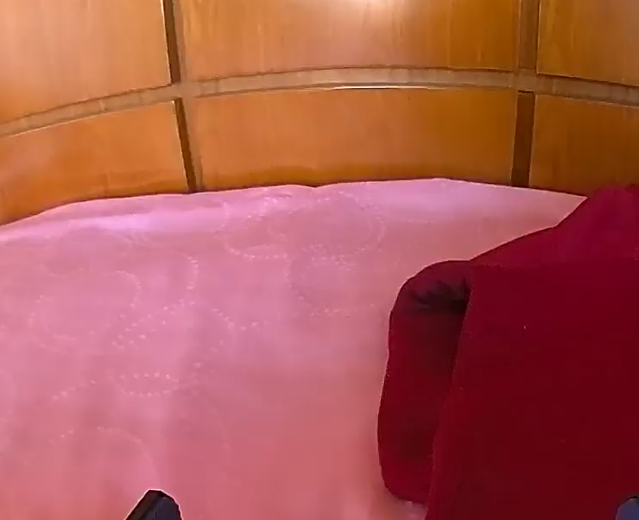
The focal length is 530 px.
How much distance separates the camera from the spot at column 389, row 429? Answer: Looks like 266 mm.
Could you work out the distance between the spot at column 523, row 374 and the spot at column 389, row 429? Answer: Roughly 82 mm in a straight line.
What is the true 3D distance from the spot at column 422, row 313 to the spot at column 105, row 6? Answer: It comes to 528 mm.
